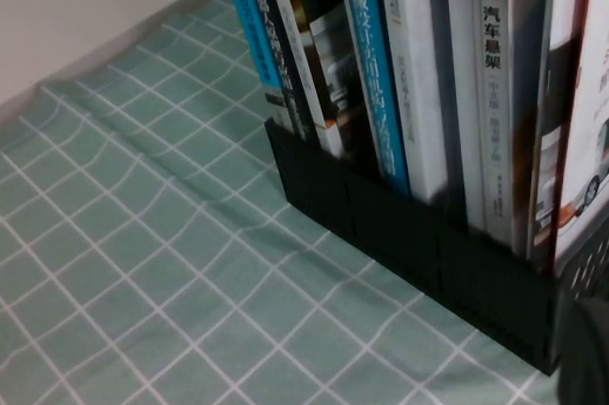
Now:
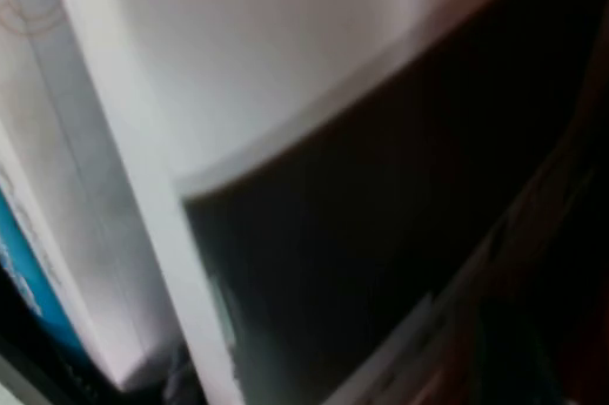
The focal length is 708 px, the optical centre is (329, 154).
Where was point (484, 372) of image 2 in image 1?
on the gripper
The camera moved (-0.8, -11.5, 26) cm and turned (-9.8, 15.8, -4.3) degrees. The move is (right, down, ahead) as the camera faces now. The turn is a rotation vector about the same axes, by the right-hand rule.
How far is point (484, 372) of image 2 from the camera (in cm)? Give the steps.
In image 1: it moves with the camera, so can't triangulate
Estimated depth ≈ 9.0 cm
